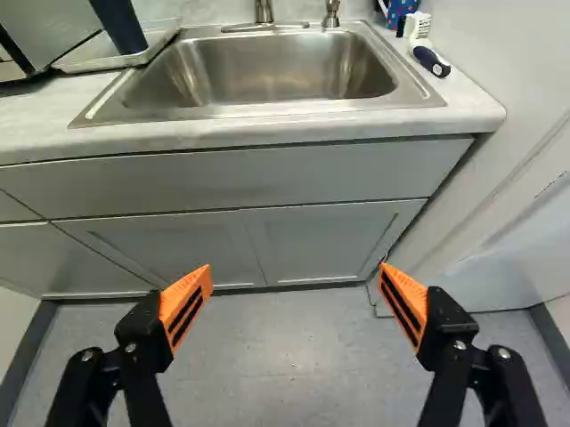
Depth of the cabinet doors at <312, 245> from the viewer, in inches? approximately 26.5 in
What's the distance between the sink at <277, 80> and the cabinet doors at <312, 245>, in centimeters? approximately 54.6 cm
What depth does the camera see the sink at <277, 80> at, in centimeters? approximately 69.1 cm
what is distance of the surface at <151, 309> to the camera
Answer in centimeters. approximately 11.9 cm
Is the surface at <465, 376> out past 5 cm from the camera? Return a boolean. true
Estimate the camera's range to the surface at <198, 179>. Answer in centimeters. approximately 41.0 cm
